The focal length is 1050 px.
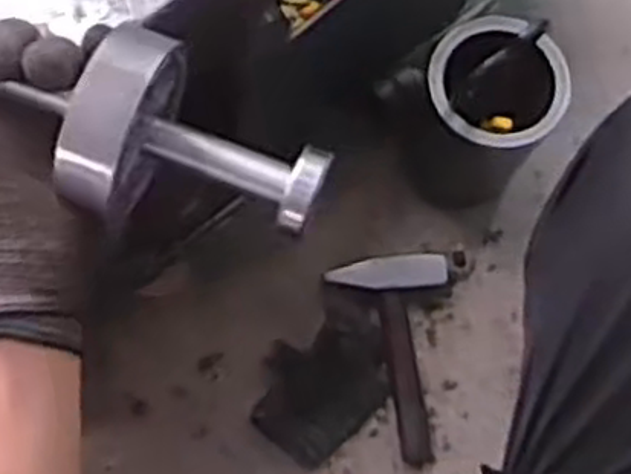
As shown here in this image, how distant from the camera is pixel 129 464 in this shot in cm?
97.0

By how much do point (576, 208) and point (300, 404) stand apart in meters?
0.436

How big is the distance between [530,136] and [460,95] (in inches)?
2.70

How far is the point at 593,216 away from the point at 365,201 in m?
0.442

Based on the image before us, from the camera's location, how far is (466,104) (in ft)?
3.016

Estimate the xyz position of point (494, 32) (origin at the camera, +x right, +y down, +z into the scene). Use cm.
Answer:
(14.8, -17.1, 90.5)

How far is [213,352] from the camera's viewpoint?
99.8cm

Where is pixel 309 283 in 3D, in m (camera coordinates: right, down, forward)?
(-0.007, 0.045, 1.010)

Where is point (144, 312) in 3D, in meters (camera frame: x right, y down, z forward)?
(-0.165, 0.073, 0.998)

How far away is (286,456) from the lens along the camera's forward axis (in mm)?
978

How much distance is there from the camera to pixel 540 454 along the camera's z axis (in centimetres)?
64.6

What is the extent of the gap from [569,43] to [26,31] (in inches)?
32.79

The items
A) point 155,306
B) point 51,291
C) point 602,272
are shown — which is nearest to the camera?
point 51,291

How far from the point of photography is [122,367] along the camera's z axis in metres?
0.990

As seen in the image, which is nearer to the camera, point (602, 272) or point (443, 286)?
point (602, 272)

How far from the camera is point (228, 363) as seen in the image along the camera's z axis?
39.28 inches

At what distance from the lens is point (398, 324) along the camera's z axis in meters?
1.020

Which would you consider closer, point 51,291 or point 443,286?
point 51,291

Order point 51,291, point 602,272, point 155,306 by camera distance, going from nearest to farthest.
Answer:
point 51,291, point 602,272, point 155,306

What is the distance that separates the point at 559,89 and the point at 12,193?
630mm

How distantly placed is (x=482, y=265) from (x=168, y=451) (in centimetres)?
36.2

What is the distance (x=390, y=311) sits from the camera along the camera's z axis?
102.0 centimetres
